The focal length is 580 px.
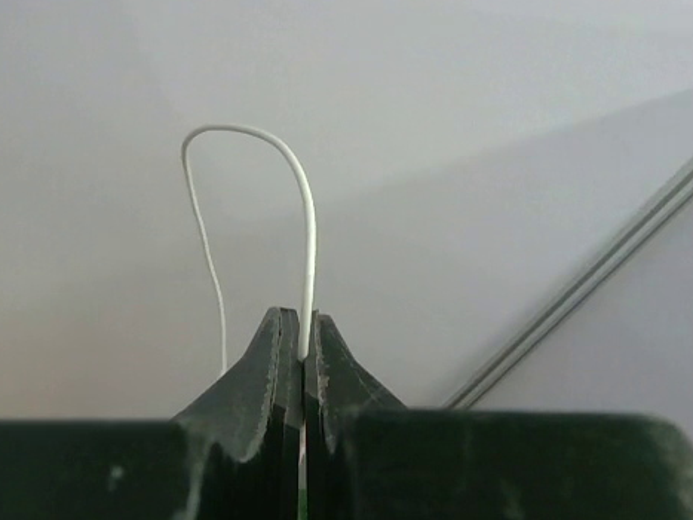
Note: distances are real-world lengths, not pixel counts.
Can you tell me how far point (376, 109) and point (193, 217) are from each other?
8.35 inches

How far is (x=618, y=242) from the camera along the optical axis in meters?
0.90

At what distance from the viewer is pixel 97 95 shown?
1.519 ft

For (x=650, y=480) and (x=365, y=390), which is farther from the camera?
(x=365, y=390)

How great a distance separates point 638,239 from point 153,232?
70.1cm

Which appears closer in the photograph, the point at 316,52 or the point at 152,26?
the point at 152,26

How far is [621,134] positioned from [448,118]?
26.6 cm

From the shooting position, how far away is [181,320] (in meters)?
0.67

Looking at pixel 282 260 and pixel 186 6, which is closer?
pixel 186 6

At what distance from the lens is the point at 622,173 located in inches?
31.52

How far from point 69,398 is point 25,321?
0.469ft

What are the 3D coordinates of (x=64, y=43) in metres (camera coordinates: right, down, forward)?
(-0.215, -0.165, 0.428)

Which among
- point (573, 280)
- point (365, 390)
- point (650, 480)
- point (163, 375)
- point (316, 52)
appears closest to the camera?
point (650, 480)

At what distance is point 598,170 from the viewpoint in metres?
0.78

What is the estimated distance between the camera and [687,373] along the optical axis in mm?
802

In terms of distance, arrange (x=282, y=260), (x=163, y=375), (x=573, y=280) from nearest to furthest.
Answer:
1. (x=282, y=260)
2. (x=163, y=375)
3. (x=573, y=280)

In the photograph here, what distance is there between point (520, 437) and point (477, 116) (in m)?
0.64

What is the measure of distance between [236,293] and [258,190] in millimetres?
141

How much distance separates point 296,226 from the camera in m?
0.64

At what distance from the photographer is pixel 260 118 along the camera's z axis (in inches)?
21.10

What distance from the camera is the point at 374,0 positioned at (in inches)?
19.95

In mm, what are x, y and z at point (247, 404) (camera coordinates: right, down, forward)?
(-15, 21, 84)

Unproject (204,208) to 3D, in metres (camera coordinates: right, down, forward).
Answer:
(-0.143, -0.051, 0.576)
